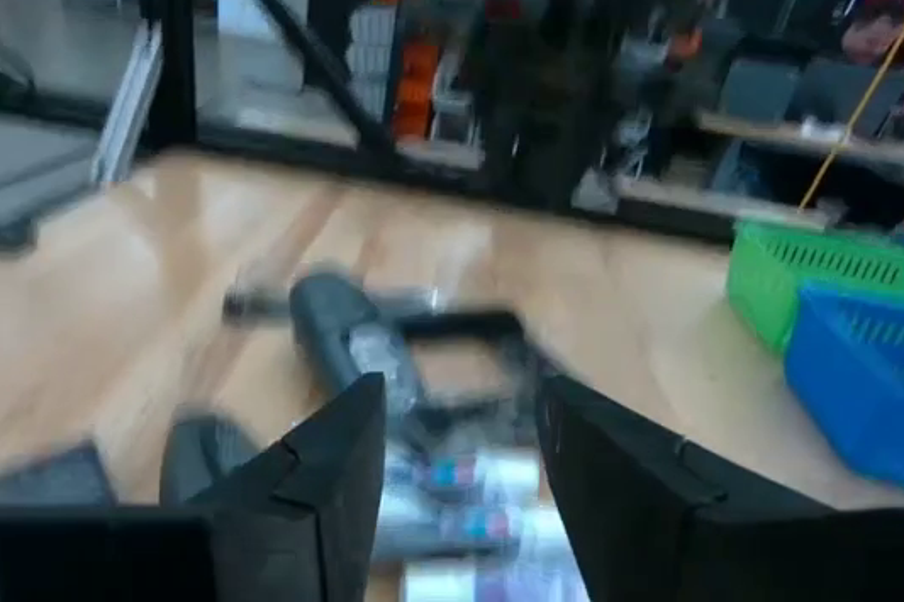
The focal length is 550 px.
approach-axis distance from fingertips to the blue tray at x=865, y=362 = 14.8 cm.
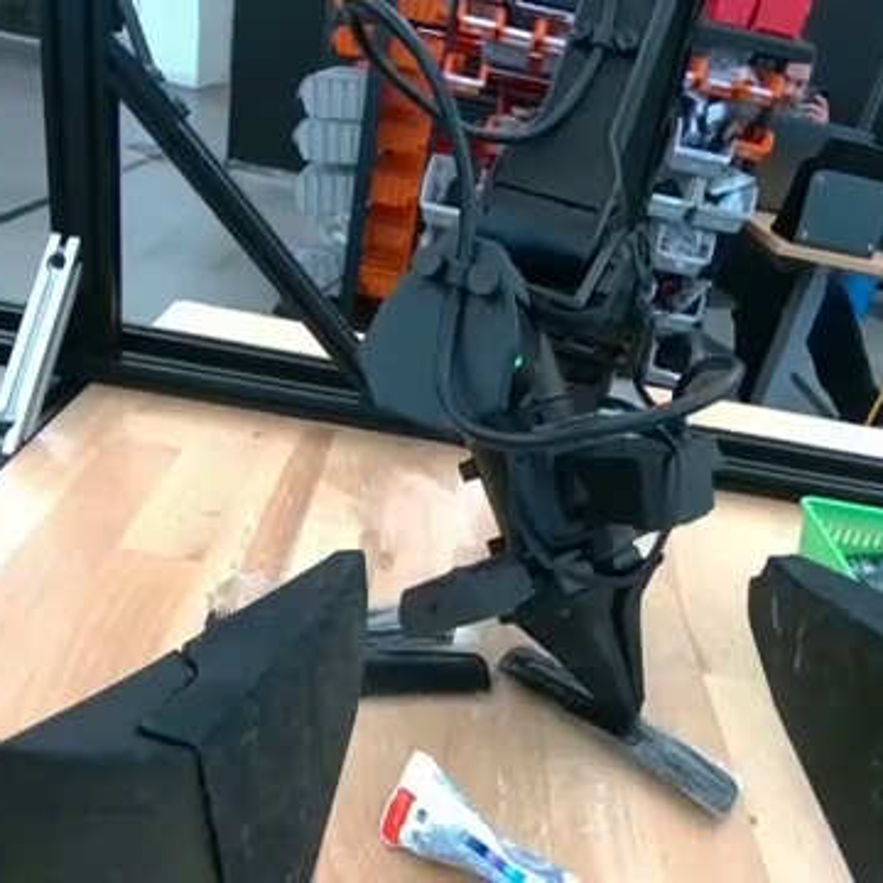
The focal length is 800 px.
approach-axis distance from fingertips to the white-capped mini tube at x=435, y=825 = 13.5 cm.
